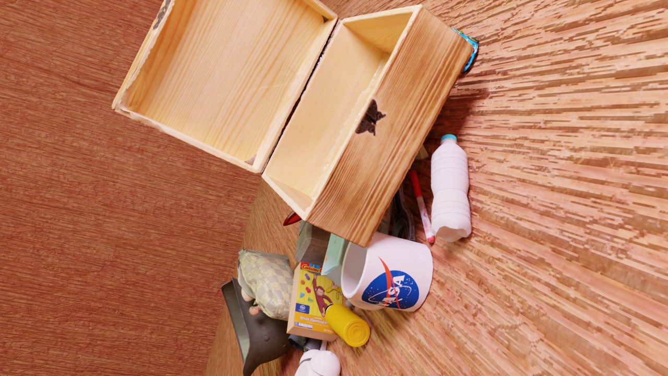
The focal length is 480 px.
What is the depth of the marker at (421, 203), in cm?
66.6
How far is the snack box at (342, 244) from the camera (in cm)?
73.8
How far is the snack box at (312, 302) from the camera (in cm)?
89.3
